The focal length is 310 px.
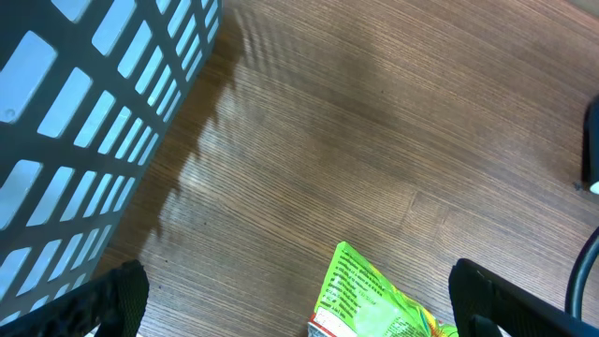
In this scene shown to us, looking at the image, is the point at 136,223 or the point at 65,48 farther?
the point at 136,223

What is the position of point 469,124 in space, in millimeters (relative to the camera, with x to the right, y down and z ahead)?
(175, -47, 313)

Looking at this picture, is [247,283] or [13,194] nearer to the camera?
[13,194]

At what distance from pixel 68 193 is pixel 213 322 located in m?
0.17

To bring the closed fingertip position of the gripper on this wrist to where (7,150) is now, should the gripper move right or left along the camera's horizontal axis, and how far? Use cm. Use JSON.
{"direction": "left", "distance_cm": 9.2}

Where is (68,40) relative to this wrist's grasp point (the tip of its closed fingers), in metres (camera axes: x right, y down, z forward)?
(-0.075, -0.076, 0.003)

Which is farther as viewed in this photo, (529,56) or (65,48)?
(529,56)

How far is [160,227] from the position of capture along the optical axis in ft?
0.87

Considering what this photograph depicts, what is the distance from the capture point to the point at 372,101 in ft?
1.00

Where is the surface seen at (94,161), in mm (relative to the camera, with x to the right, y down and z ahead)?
(-103, -4, 151)

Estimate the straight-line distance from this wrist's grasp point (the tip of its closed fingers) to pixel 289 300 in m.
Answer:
0.19

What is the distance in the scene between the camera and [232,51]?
295mm

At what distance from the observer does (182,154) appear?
0.907 feet

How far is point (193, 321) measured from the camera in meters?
0.26

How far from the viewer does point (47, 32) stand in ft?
0.29

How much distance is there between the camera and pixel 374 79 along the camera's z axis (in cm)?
30.8

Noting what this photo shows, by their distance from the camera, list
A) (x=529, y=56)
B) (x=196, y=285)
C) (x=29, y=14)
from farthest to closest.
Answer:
(x=529, y=56) > (x=196, y=285) > (x=29, y=14)

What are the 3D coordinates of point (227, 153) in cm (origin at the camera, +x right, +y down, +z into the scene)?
(-6.8, -1.5, 28.1)

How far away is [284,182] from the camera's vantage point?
28.4 centimetres

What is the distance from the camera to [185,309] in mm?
259

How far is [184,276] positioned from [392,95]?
26.1 centimetres

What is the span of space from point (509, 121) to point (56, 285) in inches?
16.05

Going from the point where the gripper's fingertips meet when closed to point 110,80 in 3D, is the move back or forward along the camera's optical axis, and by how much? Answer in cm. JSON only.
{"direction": "forward", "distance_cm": 3.7}

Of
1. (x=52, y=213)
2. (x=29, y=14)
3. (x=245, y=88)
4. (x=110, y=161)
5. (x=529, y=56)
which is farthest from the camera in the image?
(x=529, y=56)

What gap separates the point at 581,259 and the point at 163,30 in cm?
42.2

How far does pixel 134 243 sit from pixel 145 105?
0.463 feet

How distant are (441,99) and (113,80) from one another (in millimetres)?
292
